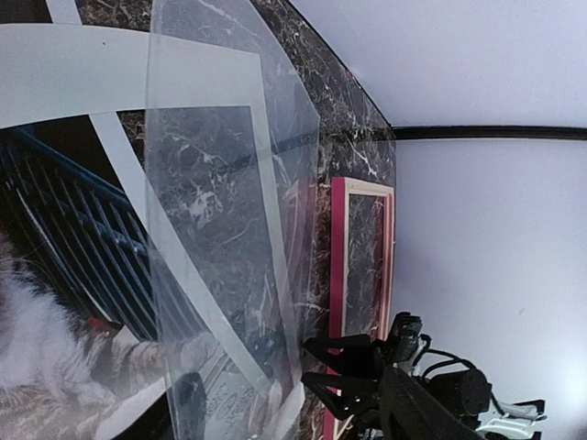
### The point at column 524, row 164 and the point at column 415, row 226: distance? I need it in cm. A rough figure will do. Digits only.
38

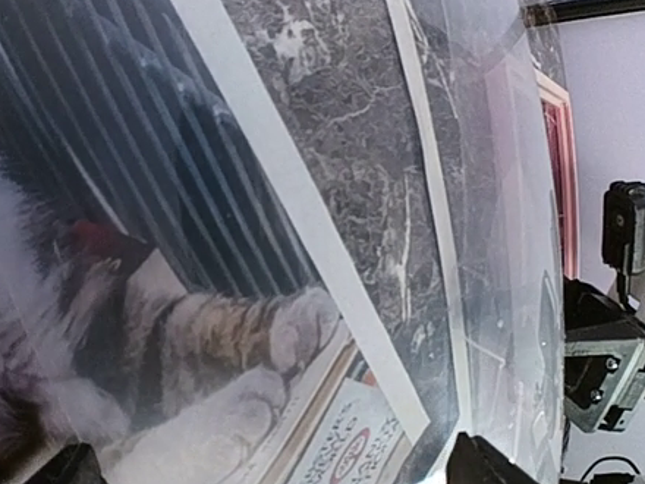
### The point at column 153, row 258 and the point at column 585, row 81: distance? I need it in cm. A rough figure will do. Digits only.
87

